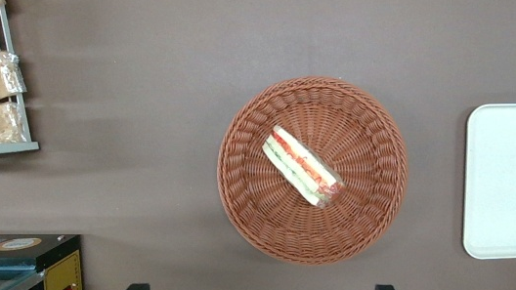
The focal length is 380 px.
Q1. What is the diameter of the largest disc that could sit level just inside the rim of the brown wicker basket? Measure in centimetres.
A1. 27.5

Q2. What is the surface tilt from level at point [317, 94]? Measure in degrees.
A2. 59

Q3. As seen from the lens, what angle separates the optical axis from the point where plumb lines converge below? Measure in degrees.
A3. 6

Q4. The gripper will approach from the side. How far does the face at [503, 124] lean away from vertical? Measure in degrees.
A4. 90

